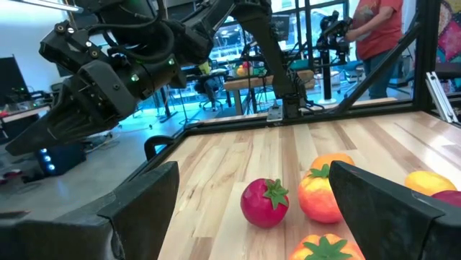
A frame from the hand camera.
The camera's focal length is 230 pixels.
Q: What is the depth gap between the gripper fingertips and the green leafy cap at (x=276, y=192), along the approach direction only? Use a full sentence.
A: Ignoring sideways offset, the green leafy cap at (x=276, y=192) is ahead of the fingertips along the gripper's pointing direction by 0.179 metres.
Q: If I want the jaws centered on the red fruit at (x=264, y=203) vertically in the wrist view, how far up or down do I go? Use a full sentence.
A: The TCP, moving up or down in the tool frame to center on the red fruit at (x=264, y=203), needs to go 0.140 metres down.
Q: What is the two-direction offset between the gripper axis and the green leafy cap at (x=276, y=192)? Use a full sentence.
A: Aligning the claw with the green leafy cap at (x=276, y=192) in the tool frame takes 0.049 metres to the right and 0.133 metres down.
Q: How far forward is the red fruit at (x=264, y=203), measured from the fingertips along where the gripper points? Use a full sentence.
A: In the pointing direction, the distance still to close between the jaws and the red fruit at (x=264, y=203) is 0.164 metres.
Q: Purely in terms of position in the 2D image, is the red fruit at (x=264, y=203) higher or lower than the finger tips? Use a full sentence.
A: The red fruit at (x=264, y=203) is lower in the 2D image.
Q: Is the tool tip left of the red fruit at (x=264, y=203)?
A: Yes
